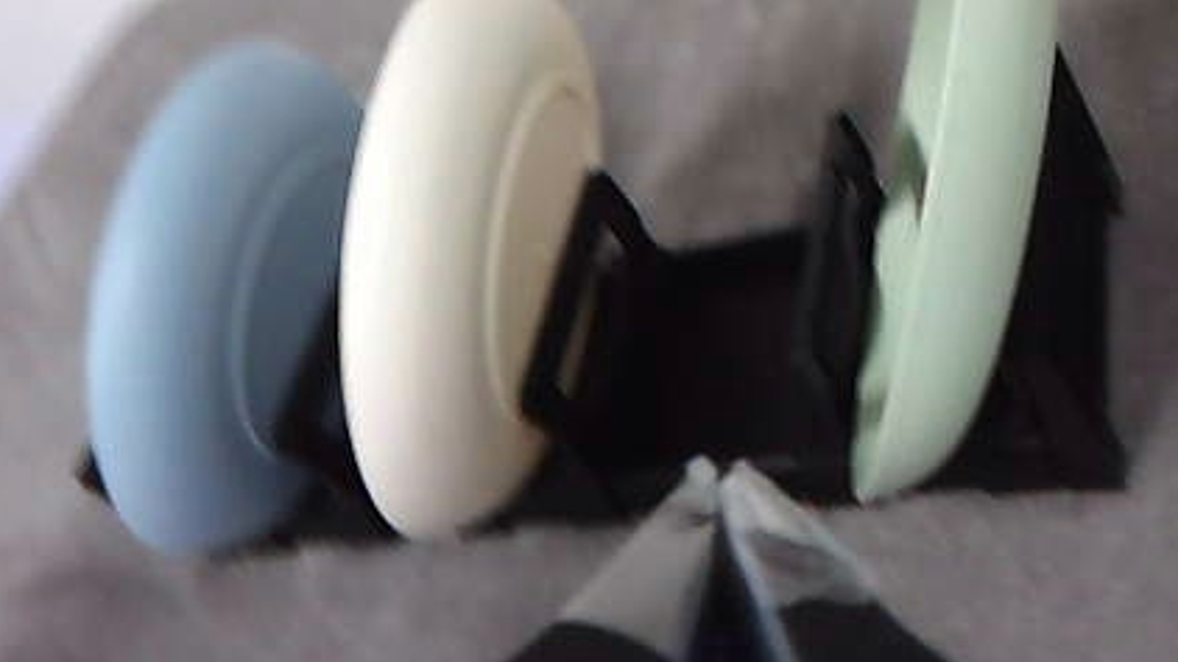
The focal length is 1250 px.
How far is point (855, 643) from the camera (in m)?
0.093
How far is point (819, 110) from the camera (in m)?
0.549
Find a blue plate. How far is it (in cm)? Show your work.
Pixel: (219, 252)
Edge pixels: (179, 550), (247, 46)
Span in pixels = sqrt((247 - 179)^2 + (550 - 46)^2) = 509 px
Physical span ≈ 18.7 cm
Distance = focal length * physical span / span in pixels = 1250 * 18.7 / 509 = 45.9 cm
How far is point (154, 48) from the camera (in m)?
0.990
